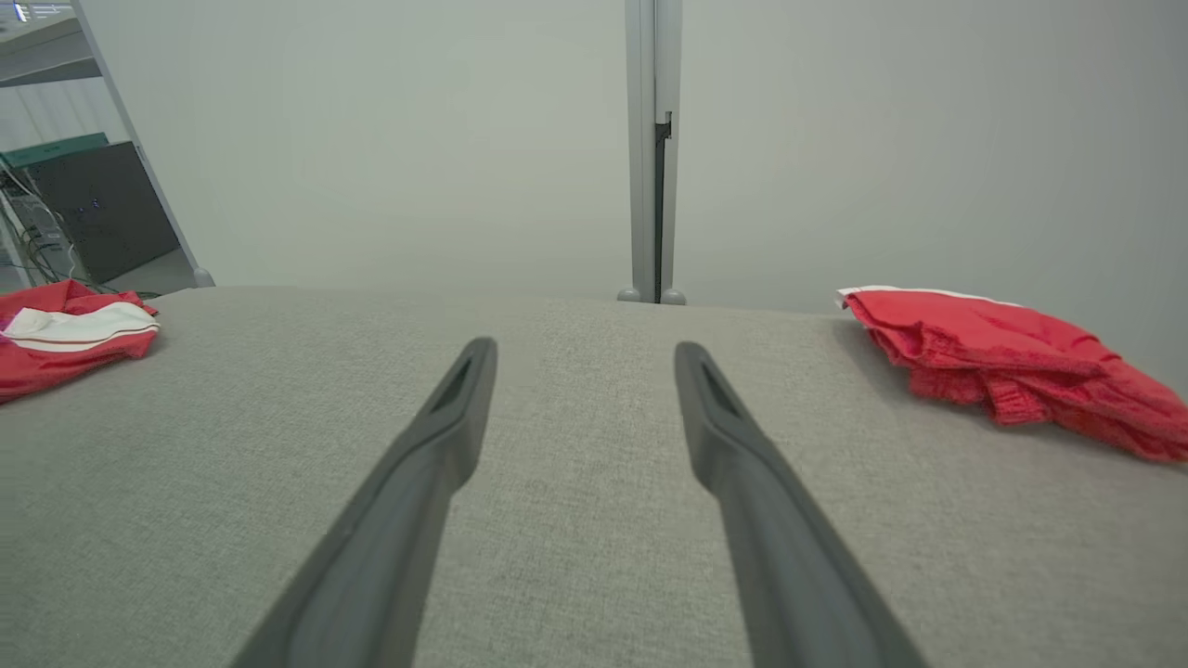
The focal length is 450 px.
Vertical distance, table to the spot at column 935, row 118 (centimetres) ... 11.6
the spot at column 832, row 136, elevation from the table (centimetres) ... 9.6
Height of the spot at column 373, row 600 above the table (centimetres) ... 13.3
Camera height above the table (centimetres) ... 18.8
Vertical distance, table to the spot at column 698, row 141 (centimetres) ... 9.3
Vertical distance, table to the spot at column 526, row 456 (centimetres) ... 0.0
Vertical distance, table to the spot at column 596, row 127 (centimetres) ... 11.3
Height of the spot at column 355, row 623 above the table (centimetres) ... 13.3
